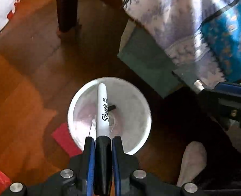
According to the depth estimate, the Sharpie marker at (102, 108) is 146 mm from the camera.
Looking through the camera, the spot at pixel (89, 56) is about 571 mm away.
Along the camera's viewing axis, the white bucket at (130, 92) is 381 mm out.
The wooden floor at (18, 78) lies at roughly 482 mm from the camera.
